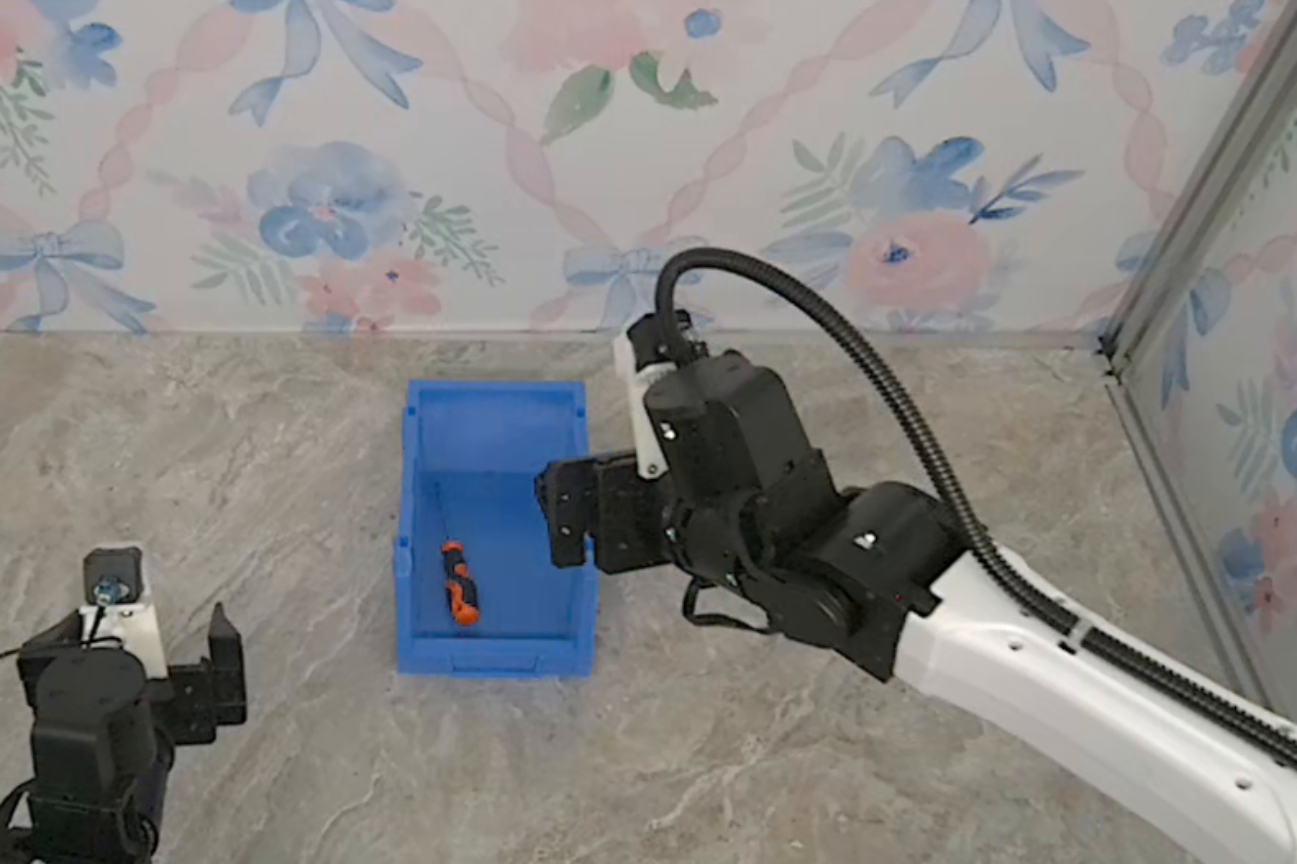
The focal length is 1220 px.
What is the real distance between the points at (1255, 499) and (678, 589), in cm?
51.5
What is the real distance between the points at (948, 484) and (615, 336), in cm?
73.8
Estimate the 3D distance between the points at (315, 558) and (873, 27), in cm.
64.2
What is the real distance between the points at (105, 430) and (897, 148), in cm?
77.0
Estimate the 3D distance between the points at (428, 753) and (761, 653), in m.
0.286
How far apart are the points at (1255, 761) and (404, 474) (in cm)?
63.8
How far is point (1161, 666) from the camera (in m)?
0.495
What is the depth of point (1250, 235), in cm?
107.7
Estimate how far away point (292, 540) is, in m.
1.080
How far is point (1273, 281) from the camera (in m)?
1.047
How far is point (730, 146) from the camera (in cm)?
109.3
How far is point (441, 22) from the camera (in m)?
1.001
